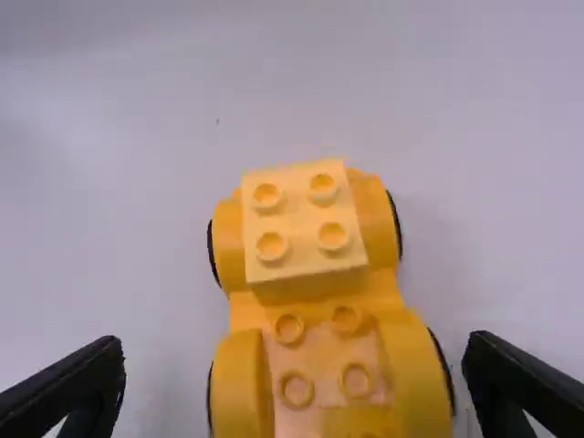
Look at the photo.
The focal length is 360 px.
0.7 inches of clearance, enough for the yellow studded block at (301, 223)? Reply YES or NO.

NO

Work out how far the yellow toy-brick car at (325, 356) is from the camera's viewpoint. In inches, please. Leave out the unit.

3.7

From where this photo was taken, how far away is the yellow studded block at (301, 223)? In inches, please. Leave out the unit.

3.9

